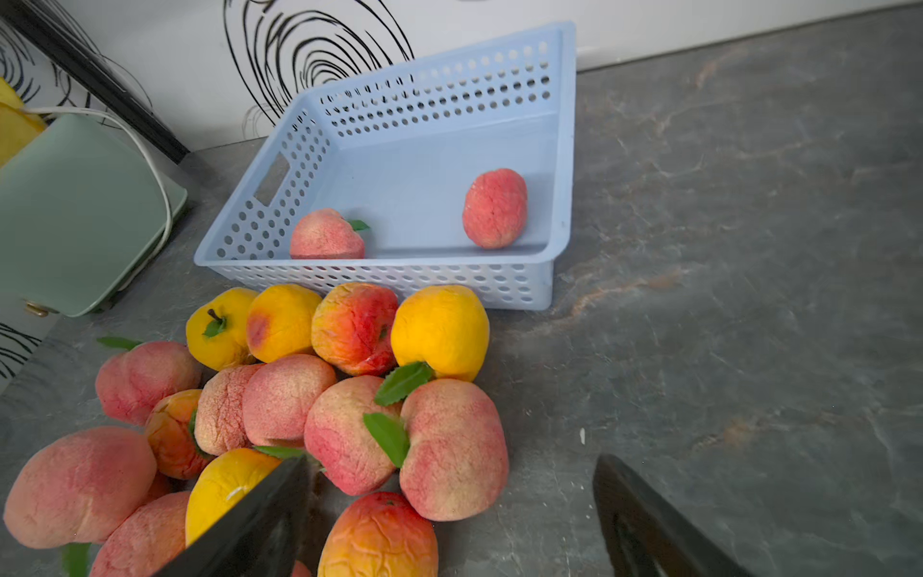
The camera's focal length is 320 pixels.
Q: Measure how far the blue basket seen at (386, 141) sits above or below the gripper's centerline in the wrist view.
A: up: 57 mm
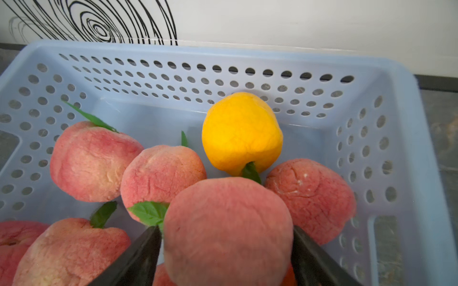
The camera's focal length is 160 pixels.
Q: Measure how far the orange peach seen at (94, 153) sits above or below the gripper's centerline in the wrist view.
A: up: 23 mm
